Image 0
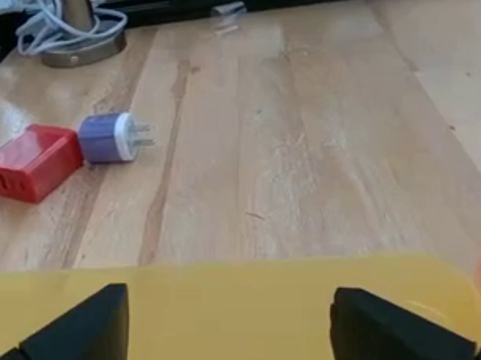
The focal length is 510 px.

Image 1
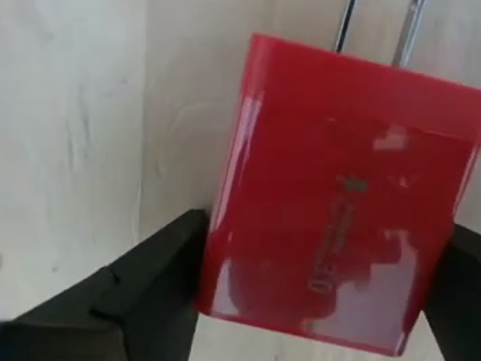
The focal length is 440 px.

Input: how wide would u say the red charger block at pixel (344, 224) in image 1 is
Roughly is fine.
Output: about 4 cm
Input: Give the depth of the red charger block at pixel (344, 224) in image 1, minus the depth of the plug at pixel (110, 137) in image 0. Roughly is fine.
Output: -27 cm
